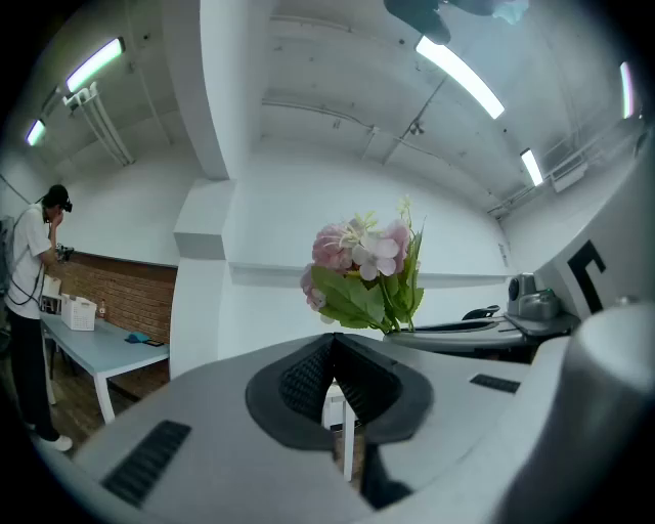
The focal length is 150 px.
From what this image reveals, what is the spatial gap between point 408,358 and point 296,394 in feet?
0.191

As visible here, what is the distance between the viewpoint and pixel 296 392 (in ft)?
0.200

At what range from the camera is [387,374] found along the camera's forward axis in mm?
55

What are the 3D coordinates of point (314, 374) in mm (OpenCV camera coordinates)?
(-8, 66, 78)

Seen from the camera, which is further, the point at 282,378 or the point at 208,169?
the point at 208,169

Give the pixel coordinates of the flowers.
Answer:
(363, 270)

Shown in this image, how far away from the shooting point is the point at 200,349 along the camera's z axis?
61.9 cm

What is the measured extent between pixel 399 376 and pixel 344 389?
0.060m

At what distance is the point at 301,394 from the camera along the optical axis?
0.065 m

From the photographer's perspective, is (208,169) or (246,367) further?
(208,169)

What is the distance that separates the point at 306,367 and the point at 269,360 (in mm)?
19

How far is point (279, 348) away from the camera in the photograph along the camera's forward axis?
0.258 ft

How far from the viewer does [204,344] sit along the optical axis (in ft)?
2.093

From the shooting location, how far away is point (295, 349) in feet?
0.256

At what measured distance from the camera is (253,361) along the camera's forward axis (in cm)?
6.3

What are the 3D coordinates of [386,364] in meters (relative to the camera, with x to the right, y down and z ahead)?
(0.026, 0.047, 0.060)

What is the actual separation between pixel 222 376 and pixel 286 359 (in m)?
0.031
